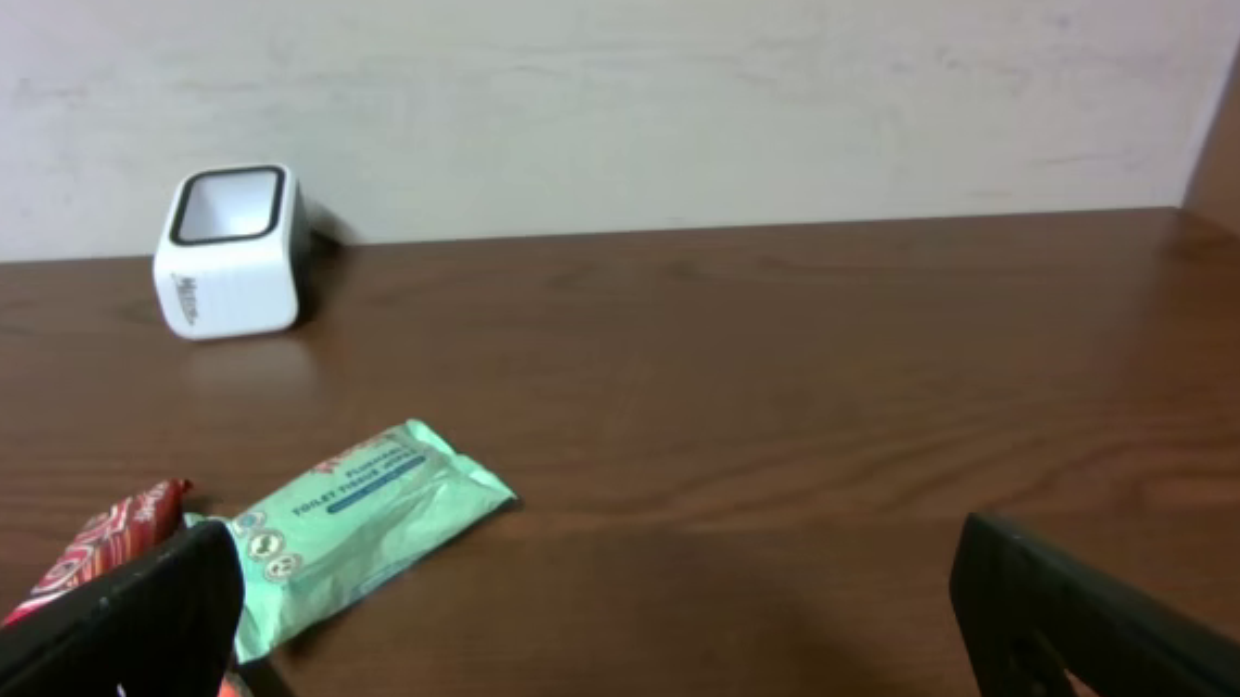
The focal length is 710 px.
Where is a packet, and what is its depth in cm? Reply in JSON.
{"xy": [381, 504], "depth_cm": 30.8}
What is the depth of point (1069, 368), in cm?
41.2
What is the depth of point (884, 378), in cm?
41.2
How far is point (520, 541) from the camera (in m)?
0.317
